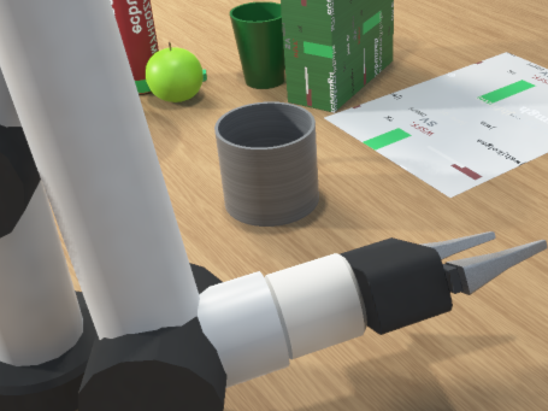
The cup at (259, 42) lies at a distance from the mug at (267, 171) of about 28.2 centimetres.
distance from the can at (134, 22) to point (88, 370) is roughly 55.8 centimetres
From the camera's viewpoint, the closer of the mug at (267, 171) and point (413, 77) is the mug at (267, 171).
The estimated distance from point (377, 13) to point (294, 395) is 53.7 centimetres.
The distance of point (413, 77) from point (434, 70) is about 3.4 centimetres.
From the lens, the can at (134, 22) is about 90.3 centimetres away.
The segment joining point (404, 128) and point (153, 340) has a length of 49.3 centimetres.
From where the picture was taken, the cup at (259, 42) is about 90.8 centimetres away.
